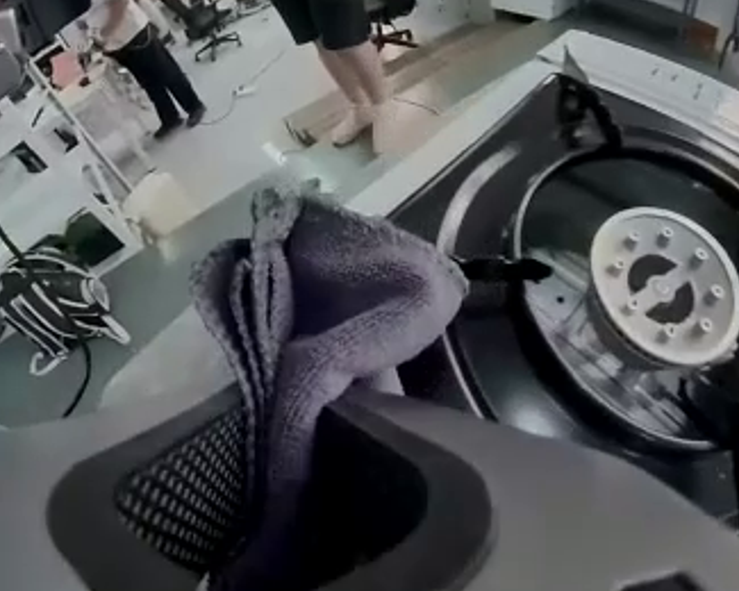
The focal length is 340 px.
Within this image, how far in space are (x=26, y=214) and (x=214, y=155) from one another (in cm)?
129.1

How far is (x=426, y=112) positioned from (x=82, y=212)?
5.599 feet

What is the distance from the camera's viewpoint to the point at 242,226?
1.217 meters

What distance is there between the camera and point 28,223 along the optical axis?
99.6 cm

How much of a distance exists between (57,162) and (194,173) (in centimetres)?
124.1

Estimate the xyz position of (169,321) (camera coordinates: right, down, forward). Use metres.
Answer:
(-0.669, 0.115, 1.060)

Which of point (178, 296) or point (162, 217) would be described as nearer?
point (178, 296)

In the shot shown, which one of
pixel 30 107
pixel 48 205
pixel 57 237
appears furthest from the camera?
pixel 57 237

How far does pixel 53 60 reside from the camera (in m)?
2.883

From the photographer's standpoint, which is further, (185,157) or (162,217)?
(185,157)

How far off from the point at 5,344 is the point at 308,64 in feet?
9.511

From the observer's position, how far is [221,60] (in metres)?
2.921

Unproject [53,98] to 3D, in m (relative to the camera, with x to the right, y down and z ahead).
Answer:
(-1.401, -0.834, 0.954)

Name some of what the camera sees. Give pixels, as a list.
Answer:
- bunched grey cloth (317,303)

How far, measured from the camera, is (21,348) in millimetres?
1090

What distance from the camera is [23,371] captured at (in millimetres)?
1029

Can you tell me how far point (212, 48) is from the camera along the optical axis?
9.974 feet

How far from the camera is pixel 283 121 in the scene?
81.82 inches
